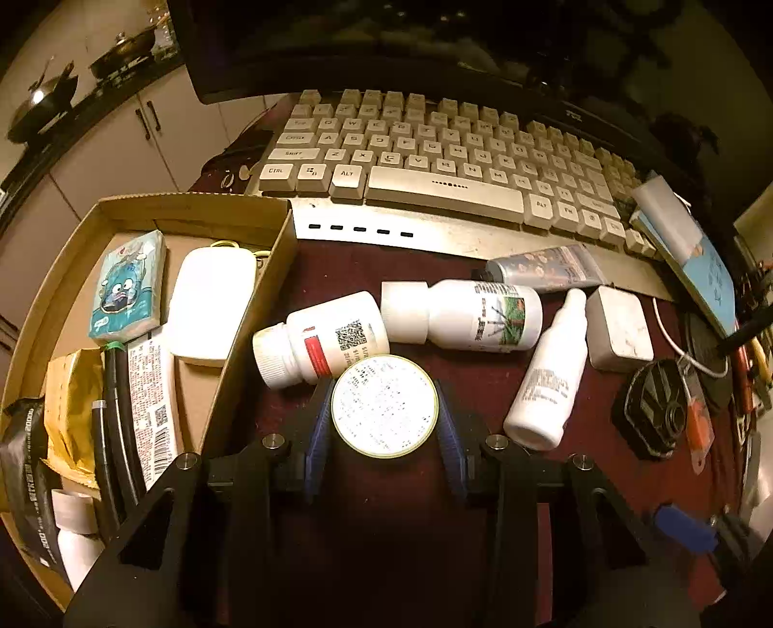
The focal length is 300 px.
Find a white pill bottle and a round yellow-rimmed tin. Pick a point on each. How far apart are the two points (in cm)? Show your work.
White pill bottle: pixel (321, 340), depth ≈ 11.6 cm
Round yellow-rimmed tin: pixel (385, 406), depth ≈ 10.1 cm
Offset across the image ≈ 3.3 cm
Depth offset = 11.6 - 10.1 = 1.5 cm
Straight-line distance = sqrt(offset across the image^2 + depth offset^2) = sqrt(3.3^2 + 1.5^2) = 3.6 cm
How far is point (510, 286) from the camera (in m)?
0.136
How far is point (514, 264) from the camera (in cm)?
15.6
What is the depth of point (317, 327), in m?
0.118
